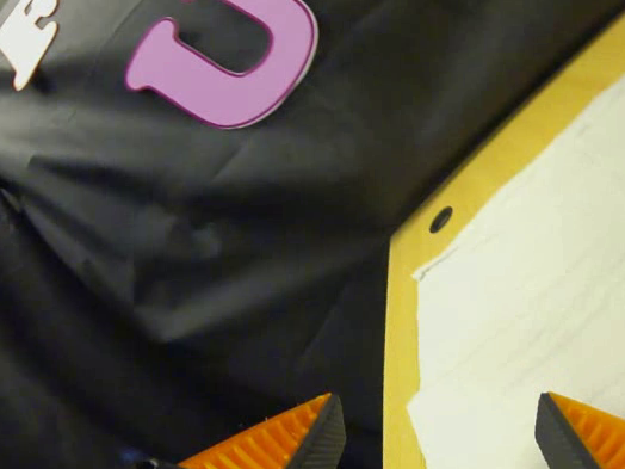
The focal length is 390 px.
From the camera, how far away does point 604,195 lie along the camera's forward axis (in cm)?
24.6

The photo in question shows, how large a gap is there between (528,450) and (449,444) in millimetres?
84

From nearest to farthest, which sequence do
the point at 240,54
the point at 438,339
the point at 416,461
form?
the point at 416,461
the point at 438,339
the point at 240,54

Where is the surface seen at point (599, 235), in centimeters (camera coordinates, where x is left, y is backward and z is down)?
(-21.2, -22.7, 0.0)

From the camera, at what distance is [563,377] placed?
7.29 inches

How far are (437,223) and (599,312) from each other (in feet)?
1.267

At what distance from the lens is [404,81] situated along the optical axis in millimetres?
512

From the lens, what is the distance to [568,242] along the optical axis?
0.854 feet

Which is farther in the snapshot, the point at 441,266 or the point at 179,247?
the point at 179,247

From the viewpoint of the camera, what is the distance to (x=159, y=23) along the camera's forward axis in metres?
0.489

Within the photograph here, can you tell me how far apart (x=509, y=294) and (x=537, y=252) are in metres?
0.051

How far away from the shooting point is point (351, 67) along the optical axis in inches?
19.28

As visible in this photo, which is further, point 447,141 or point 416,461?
point 447,141

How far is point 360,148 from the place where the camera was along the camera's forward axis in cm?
56.2

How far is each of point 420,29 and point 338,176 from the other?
0.285 metres

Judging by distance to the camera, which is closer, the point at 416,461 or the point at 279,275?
the point at 416,461

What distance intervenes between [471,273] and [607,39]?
49.5 centimetres

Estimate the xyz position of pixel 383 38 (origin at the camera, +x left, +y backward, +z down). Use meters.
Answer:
(-0.078, -0.470, -0.314)

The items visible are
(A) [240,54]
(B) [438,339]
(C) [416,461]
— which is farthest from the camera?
(A) [240,54]

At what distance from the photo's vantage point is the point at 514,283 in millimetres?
299

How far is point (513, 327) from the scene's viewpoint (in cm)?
26.3

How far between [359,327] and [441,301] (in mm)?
341

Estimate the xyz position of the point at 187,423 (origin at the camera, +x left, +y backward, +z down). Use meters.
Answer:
(0.251, -0.582, 0.362)
